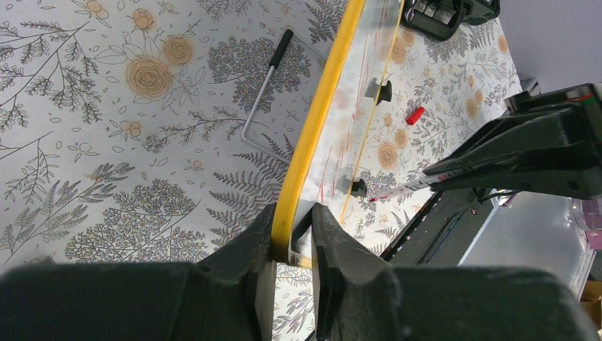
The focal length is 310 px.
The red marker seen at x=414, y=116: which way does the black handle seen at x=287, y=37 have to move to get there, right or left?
Right.
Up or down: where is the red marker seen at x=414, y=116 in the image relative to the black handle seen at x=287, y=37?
Down.
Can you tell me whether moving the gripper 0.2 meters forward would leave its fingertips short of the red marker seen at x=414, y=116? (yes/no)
Yes.
